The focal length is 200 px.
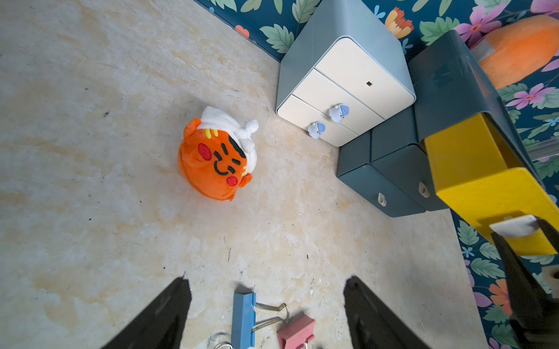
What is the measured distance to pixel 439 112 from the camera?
0.280 m

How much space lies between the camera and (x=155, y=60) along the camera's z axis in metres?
0.287

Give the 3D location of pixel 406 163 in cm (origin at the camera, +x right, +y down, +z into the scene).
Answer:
(22.0, -1.9, 31.6)

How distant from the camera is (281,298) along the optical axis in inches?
10.47

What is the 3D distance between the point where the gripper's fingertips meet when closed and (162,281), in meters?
0.169

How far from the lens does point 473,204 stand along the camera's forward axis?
0.232 meters

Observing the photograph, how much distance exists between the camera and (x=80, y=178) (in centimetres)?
20.0

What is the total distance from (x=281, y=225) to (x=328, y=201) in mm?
121

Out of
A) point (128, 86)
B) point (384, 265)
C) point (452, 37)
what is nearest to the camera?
point (128, 86)

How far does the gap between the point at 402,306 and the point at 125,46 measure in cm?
63.3

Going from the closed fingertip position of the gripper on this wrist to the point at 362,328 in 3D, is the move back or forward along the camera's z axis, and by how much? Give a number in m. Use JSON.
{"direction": "back", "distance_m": 0.018}

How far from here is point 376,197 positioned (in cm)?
41.5

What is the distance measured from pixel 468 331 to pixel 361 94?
62.6cm

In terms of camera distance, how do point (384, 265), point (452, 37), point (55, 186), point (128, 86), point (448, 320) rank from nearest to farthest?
point (55, 186)
point (128, 86)
point (452, 37)
point (384, 265)
point (448, 320)

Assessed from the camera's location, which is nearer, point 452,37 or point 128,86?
point 128,86

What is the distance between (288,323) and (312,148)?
0.282m

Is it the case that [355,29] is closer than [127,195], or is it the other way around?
[127,195]

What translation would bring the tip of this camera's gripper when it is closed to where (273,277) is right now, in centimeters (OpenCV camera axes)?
(0.4, 8.2, 17.5)

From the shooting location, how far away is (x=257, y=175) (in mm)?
311

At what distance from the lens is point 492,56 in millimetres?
340

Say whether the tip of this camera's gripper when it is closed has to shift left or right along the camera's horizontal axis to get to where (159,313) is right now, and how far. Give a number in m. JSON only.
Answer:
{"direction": "left", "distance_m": 0.042}

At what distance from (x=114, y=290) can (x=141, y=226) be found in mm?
58

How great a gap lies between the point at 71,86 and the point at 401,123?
45.5 cm

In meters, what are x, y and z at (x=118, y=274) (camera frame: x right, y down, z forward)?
(-0.149, 0.091, 0.191)

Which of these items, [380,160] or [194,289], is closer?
[194,289]

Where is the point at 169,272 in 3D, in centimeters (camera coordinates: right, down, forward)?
(-11.0, 9.8, 21.2)

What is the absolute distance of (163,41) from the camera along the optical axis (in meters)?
0.304
